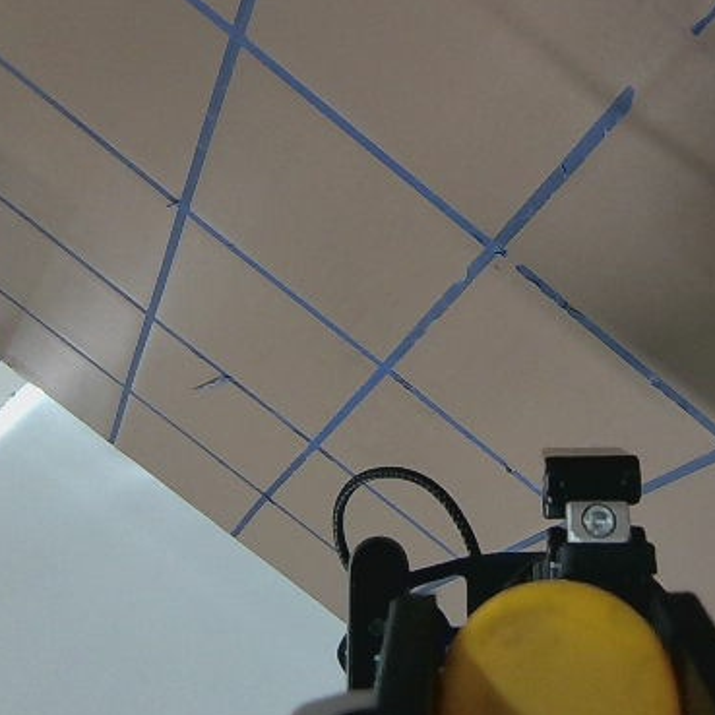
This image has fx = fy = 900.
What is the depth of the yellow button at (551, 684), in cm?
13.9
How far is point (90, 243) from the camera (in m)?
0.957
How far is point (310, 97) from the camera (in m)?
0.646
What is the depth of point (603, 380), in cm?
70.7
